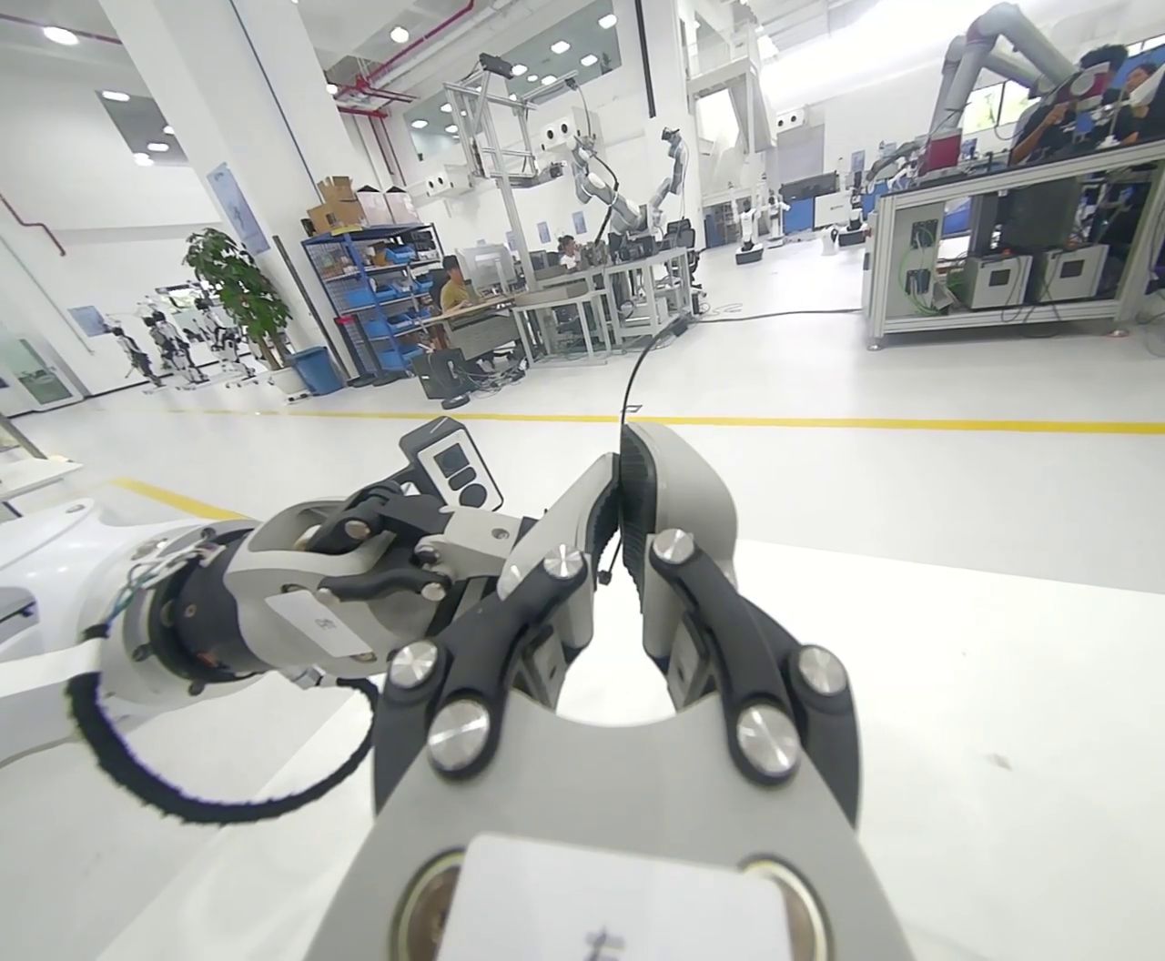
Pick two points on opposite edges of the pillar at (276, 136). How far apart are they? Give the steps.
True span ~ 145.6 cm
Endpoints: (200, 179), (334, 104)
Span in the image = sqrt((334 - 200)**2 + (179 - 104)**2) = 154 px
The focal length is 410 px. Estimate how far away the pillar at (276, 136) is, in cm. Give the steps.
Depth = focal length * true span / span in the image = 410 * 145.6 / 154 = 387.6 cm
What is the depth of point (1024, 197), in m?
2.39
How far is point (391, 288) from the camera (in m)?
4.41
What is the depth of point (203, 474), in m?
3.16
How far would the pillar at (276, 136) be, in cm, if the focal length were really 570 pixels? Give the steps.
Depth = focal length * true span / span in the image = 570 * 145.6 / 154 = 538.9 cm
